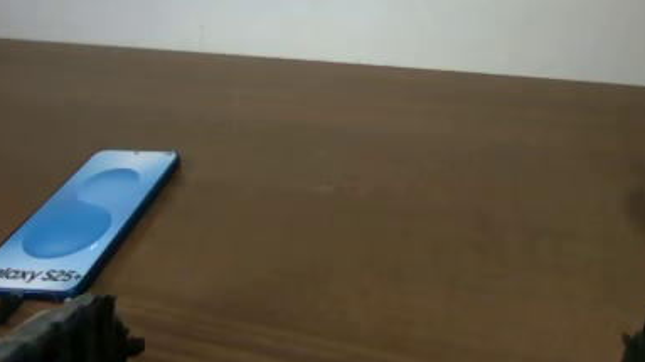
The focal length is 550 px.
Is the phone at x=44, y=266 on the left or right of the gripper as seen in the photo? left
How far in front of the tool tip does the phone sit along the tool axis, ignoring sideways offset (cm)? 19.9
